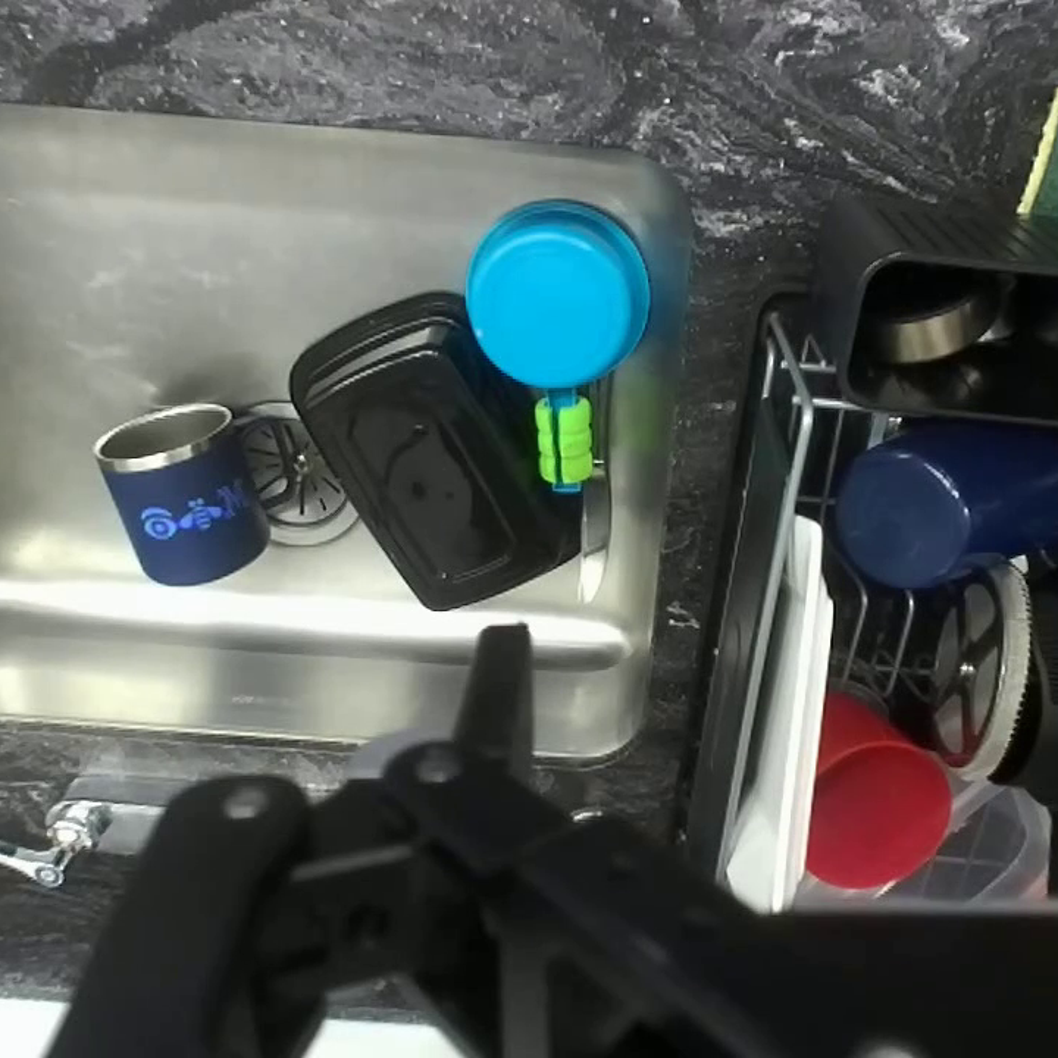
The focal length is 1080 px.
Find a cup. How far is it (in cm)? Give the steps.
Location: (169, 457)
Edges: (156, 412), (211, 579)
Size in the image = sqrt((211 - 156)^2 + (579 - 412)^2) = 176 px
Physical size: about 11.7 cm
Depth = focal length * physical size / size in the image = 1080 * 11.7 / 176 = 71.8 cm
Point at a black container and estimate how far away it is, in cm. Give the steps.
Location: (412, 409)
Edges: (365, 318), (516, 585)
Size in the image = sqrt((516 - 365)^2 + (585 - 318)^2) = 307 px
Physical size: about 21.0 cm
Depth = focal length * physical size / size in the image = 1080 * 21.0 / 307 = 73.9 cm
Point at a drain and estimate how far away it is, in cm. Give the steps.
Location: (300, 490)
Edges: (274, 401), (319, 543)
Size in the image = sqrt((319 - 274)^2 + (543 - 401)^2) = 149 px
Physical size: about 11.0 cm
Depth = focal length * physical size / size in the image = 1080 * 11.0 / 149 = 79.7 cm
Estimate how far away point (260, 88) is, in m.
0.499
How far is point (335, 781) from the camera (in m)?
0.750
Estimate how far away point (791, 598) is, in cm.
46.2
